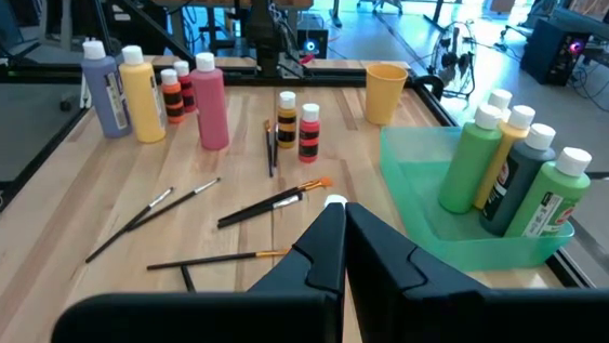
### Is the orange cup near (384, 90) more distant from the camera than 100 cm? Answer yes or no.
No.

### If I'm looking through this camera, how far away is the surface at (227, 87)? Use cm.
~82.7 cm.

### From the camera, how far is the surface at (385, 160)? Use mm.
~564 mm.

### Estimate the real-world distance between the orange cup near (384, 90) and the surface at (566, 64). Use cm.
~318.3 cm.

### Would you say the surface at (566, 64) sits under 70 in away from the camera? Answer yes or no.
No.

